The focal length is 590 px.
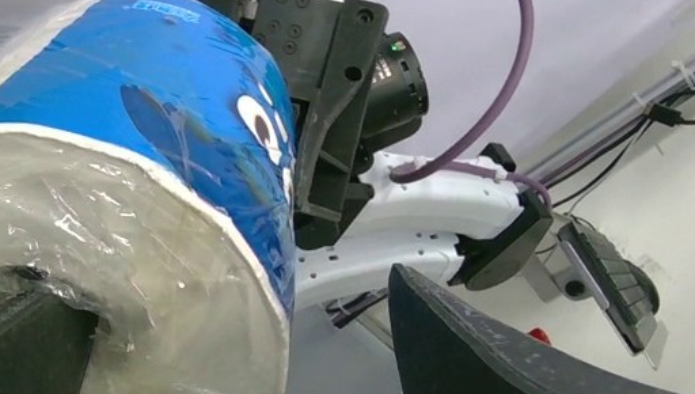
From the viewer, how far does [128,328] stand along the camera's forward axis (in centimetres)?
12.4

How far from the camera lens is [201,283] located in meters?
0.122

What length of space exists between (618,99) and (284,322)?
75.2 cm

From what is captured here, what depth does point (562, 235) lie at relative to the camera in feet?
2.203

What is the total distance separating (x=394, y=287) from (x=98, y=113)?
0.268 ft

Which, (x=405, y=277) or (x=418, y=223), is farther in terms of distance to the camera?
(x=418, y=223)

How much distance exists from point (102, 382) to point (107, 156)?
0.061m

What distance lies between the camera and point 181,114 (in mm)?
126

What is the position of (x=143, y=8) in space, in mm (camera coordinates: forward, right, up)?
(165, -60, 55)

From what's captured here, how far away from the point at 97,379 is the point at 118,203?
2.01 inches

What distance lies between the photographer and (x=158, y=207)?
11.2 centimetres

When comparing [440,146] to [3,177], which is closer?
[3,177]

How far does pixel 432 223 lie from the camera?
0.508 metres

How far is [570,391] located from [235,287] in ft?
0.229

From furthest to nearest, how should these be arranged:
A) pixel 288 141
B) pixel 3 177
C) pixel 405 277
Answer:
1. pixel 288 141
2. pixel 405 277
3. pixel 3 177

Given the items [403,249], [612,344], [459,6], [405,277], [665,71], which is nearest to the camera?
[405,277]

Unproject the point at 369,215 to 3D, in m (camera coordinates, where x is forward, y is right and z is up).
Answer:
(0.464, 0.015, -0.014)

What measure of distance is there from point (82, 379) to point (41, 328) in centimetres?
3.2

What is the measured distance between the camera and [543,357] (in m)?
0.093

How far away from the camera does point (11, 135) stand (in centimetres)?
10.2

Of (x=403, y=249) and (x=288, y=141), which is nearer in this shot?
(x=288, y=141)

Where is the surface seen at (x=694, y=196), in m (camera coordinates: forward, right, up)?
(0.987, 0.532, 0.000)

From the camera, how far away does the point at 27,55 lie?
0.429 ft
